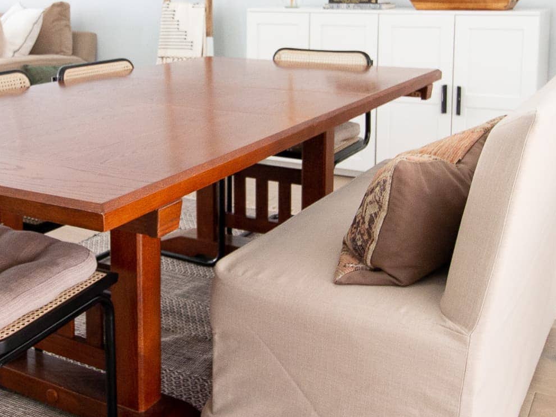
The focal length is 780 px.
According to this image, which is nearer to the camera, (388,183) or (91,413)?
(388,183)

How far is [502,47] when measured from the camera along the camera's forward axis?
3.54 m

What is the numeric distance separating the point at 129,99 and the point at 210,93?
9.4 inches

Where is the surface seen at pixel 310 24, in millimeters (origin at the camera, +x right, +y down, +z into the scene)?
(156, -923, 3877)

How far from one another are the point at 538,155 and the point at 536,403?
35.3 inches

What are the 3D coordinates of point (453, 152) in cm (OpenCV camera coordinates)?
(34, -11, 157)

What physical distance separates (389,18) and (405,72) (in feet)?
3.61

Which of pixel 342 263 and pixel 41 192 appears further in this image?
pixel 342 263

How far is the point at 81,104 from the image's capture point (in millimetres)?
2016

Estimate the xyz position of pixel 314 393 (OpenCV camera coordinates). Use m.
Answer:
(0.06, 0.34, 1.52)

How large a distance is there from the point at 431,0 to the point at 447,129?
23.8 inches

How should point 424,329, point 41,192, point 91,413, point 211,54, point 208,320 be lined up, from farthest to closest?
point 211,54, point 208,320, point 91,413, point 424,329, point 41,192

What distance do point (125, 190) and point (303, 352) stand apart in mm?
504

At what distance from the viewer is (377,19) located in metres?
3.73

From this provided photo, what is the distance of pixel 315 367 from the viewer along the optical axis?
4.92ft

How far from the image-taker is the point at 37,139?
1.58 m

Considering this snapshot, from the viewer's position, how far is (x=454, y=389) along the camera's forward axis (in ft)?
4.56

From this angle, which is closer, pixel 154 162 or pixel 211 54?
pixel 154 162

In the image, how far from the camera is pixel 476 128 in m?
1.64

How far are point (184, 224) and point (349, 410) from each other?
1899 mm

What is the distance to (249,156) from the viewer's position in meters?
1.50

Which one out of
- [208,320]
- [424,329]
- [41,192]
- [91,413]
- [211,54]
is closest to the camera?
[41,192]

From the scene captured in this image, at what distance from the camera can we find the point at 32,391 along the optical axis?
190 centimetres
